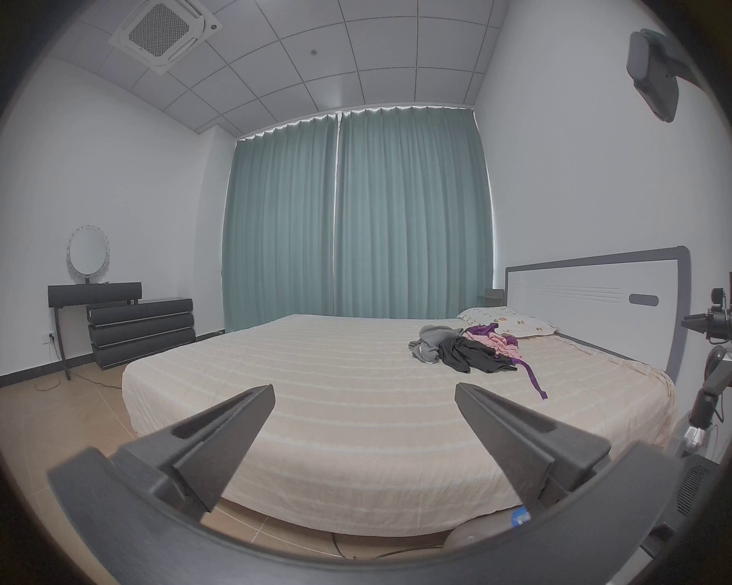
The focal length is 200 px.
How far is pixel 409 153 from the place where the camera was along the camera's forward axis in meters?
1.89

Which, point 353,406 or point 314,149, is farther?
point 314,149

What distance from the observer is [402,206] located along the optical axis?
1.95 metres

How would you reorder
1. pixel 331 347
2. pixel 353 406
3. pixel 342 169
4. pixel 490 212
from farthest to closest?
1. pixel 342 169
2. pixel 490 212
3. pixel 331 347
4. pixel 353 406

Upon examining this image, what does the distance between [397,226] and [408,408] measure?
182.4 cm

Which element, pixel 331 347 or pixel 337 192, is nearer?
pixel 331 347

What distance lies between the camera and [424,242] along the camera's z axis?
1.94 metres

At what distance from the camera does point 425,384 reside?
1.841 feet

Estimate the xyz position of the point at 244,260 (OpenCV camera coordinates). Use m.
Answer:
(-1.537, -0.405, 2.271)

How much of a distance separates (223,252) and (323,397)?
2701mm

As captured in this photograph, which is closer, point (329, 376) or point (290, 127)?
point (329, 376)

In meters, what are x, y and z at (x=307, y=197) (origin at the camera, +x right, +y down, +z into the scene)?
(-0.674, -1.104, 2.103)

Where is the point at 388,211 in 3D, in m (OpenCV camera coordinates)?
(0.240, -0.842, 1.975)

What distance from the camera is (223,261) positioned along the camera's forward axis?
91.16 inches

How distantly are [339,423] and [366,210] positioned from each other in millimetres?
1995

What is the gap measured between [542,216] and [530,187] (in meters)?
0.27

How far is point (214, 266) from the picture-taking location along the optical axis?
220.7 cm

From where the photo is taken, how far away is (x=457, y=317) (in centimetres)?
163.7

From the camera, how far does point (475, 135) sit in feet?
5.73

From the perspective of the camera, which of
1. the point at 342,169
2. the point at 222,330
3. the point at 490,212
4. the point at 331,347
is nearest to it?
the point at 331,347

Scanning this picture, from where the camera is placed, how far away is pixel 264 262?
7.319 ft

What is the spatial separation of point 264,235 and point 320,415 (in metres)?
2.34

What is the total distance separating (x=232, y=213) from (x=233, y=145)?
3.782 feet
